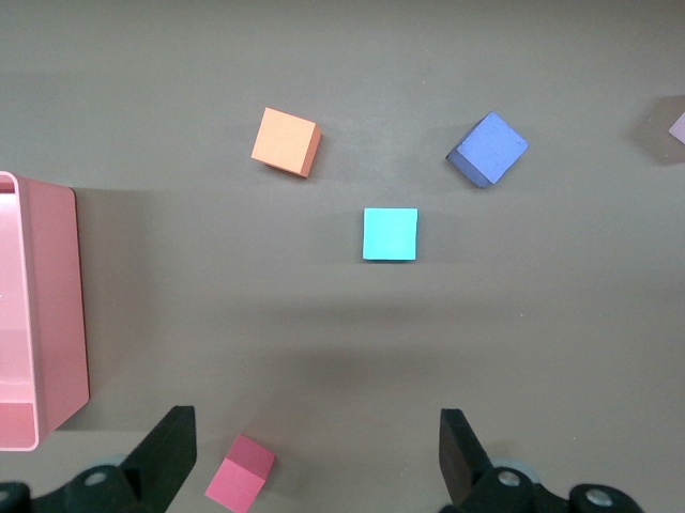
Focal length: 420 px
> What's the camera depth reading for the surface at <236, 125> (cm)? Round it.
53 cm
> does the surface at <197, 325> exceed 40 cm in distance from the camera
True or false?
True
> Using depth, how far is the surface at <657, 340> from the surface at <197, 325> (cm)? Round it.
61 cm
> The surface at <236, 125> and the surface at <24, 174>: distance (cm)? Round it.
29 cm
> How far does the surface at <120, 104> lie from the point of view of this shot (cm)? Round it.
53 cm
